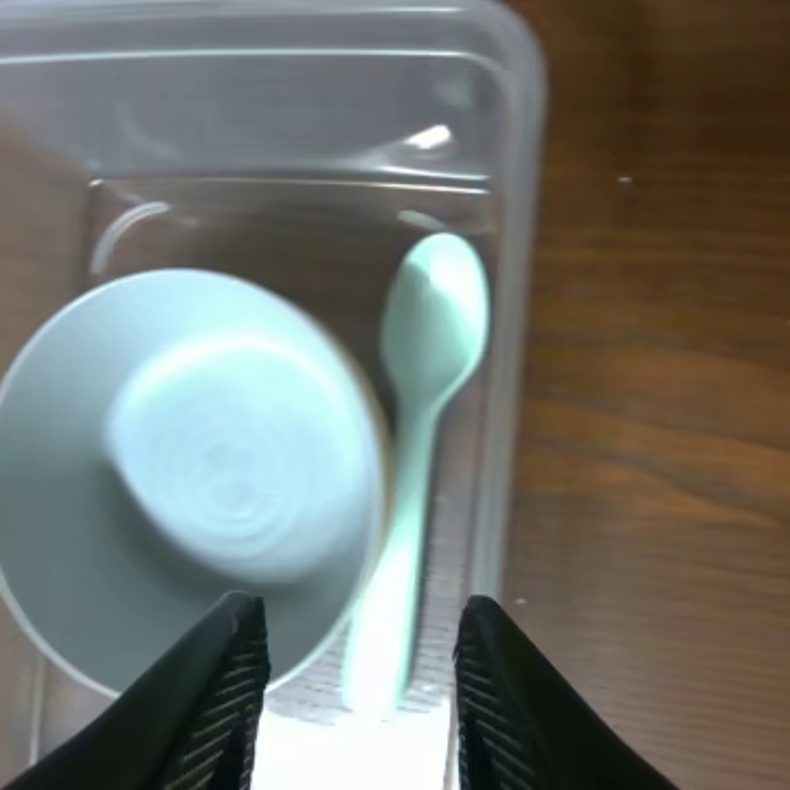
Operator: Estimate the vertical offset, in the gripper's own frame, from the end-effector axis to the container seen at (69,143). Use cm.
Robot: In the gripper frame, the vertical correction needed to align with the container is 4.8 cm up.
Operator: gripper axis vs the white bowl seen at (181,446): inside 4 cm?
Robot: no
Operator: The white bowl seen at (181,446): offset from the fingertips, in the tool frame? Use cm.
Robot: The fingertips will meet the white bowl seen at (181,446) after a gripper-frame move of 5.8 cm left, 4.4 cm down and 13.7 cm forward.
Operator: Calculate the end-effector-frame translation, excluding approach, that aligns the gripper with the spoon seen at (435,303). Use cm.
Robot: To point right at the spoon, I need to shift 2.5 cm right and 0.2 cm up.
